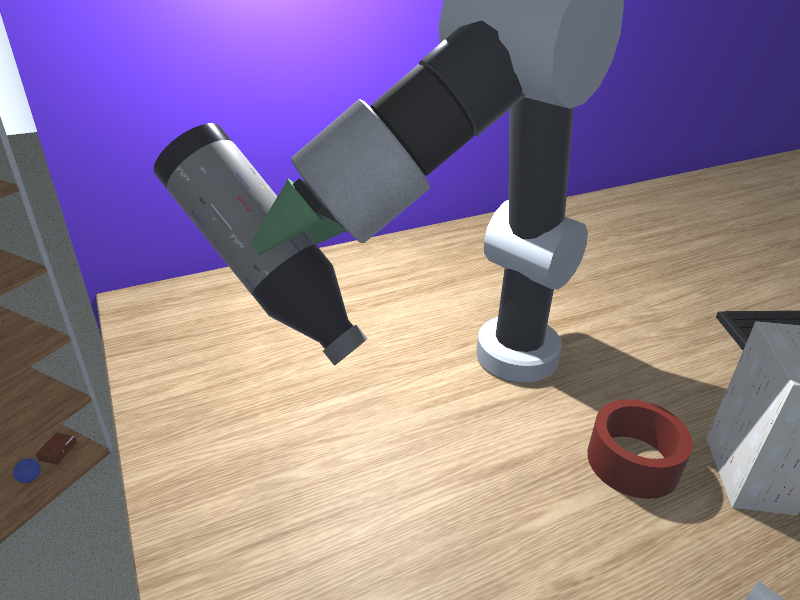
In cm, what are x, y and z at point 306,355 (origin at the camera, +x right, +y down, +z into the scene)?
(-12.5, 7.4, 82.7)

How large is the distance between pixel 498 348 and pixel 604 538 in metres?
0.264

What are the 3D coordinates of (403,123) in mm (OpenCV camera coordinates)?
(2, -113, 396)

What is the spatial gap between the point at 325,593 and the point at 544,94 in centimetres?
45.1

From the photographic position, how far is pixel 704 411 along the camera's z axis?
2.476 feet

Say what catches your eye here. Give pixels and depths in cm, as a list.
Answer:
- box [762,423]: 59.1 cm

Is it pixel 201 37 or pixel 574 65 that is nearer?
pixel 574 65

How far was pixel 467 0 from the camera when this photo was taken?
39.8 cm

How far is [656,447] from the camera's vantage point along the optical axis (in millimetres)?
701

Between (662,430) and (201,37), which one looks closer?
(662,430)

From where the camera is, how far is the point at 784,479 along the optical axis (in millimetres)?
606

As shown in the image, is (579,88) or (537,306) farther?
(537,306)

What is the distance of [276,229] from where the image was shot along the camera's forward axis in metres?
0.393

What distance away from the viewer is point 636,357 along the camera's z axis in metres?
0.839

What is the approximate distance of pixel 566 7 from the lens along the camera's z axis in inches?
14.10

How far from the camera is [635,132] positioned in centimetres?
126.0

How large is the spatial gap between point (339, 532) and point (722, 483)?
1.344ft

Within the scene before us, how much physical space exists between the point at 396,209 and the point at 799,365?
0.414 metres
